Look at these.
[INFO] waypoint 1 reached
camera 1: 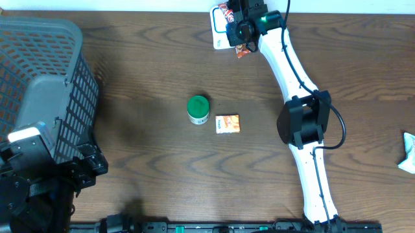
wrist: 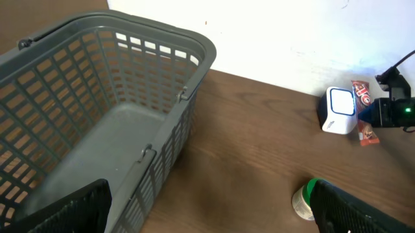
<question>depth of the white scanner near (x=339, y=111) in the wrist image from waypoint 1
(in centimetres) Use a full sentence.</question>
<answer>The white scanner near (x=339, y=111) in the wrist image from waypoint 1 has a depth from the camera of 60.6 cm.</answer>
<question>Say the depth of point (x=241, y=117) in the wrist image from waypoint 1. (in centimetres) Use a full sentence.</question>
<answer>From the lens, point (x=241, y=117) in the wrist image from waypoint 1 is about 64.9 cm away.</answer>
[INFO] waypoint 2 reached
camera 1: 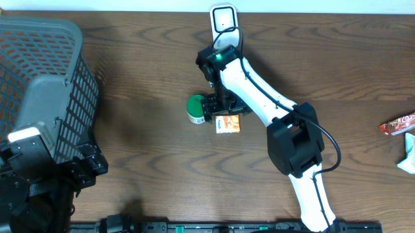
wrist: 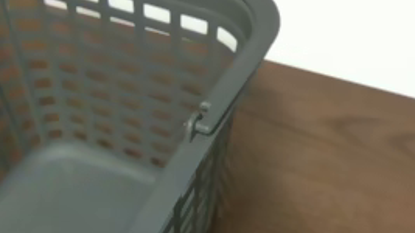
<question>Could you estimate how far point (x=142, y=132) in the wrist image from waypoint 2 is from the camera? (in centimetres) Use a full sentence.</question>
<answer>The z-distance from the camera to point (x=142, y=132) in the wrist image from waypoint 2 is 56.6 cm.</answer>
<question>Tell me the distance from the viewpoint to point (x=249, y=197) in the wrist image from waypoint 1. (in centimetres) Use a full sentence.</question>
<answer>The distance between the lens and point (x=249, y=197) in the wrist image from waypoint 1 is 49.5 cm.</answer>
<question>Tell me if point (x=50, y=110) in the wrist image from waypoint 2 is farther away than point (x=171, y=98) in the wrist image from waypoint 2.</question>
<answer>Yes.</answer>
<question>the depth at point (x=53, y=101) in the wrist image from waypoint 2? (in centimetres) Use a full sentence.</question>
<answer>The image puts point (x=53, y=101) in the wrist image from waypoint 2 at a depth of 59.3 cm.</answer>
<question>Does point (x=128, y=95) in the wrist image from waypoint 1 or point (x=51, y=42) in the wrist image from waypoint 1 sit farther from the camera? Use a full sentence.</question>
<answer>Checking point (x=128, y=95) in the wrist image from waypoint 1 against point (x=51, y=42) in the wrist image from waypoint 1, the farther from the camera turns out to be point (x=128, y=95) in the wrist image from waypoint 1.</answer>
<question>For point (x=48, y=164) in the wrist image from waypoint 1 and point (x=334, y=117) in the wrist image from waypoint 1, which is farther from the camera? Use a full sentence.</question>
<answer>Comparing how far point (x=48, y=164) in the wrist image from waypoint 1 and point (x=334, y=117) in the wrist image from waypoint 1 are from the camera, the farther is point (x=334, y=117) in the wrist image from waypoint 1.</answer>
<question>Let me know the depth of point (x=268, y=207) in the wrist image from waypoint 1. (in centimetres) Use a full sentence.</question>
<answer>From the lens, point (x=268, y=207) in the wrist image from waypoint 1 is about 48.5 cm away.</answer>
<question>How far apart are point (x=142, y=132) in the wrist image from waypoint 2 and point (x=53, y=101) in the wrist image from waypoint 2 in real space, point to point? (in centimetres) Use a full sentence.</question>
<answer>The Euclidean distance from point (x=142, y=132) in the wrist image from waypoint 2 to point (x=53, y=101) in the wrist image from waypoint 2 measures 10.9 cm.</answer>
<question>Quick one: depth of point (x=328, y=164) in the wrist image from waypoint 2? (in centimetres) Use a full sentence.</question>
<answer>From the lens, point (x=328, y=164) in the wrist image from waypoint 2 is about 64.3 cm away.</answer>
